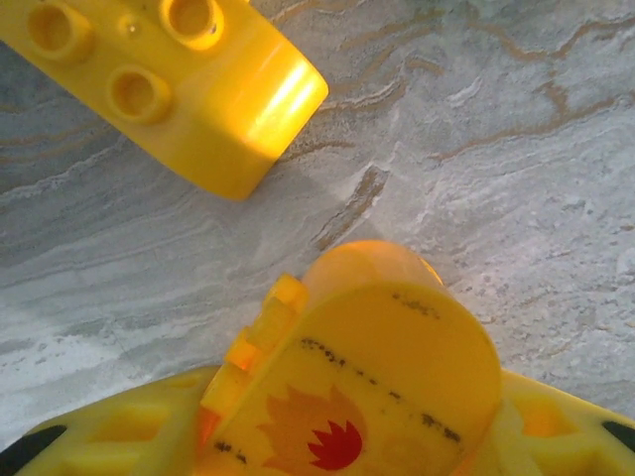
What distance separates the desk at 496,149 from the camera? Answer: The distance from the camera to the desk at 496,149 is 3.5 inches.
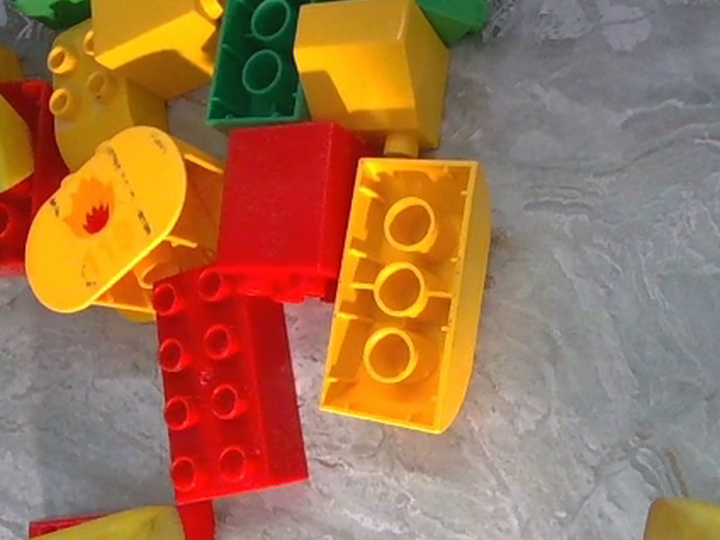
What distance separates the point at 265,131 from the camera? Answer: The distance from the camera to the point at 265,131 is 6.8 inches.
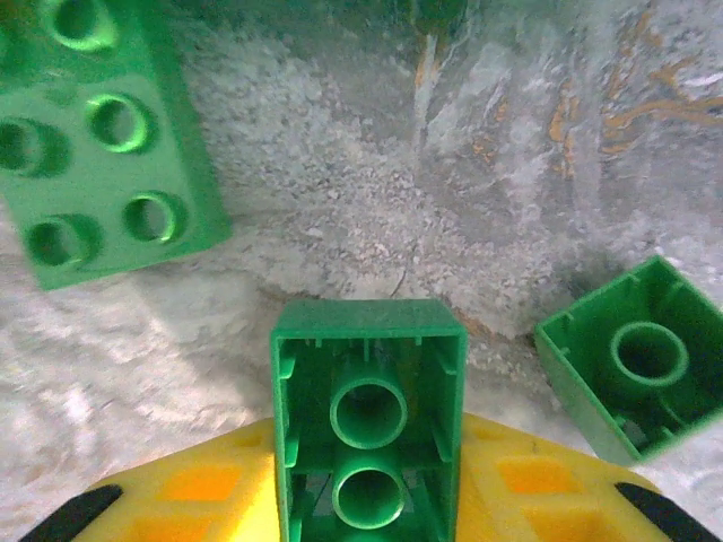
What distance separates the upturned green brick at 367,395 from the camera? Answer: The distance from the camera to the upturned green brick at 367,395 is 3.6 inches.
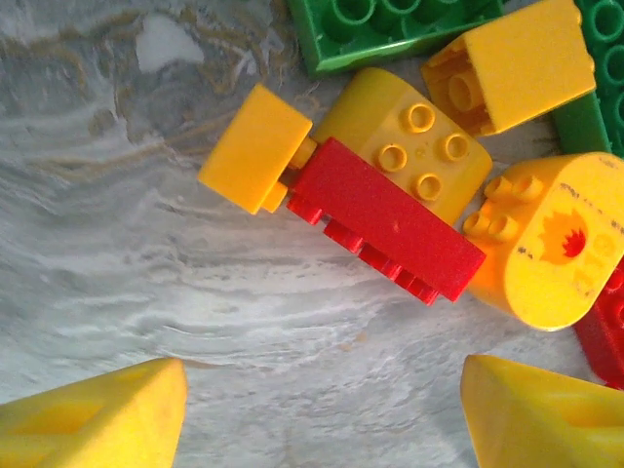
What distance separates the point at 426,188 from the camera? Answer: The distance from the camera to the point at 426,188 is 5.0 inches.
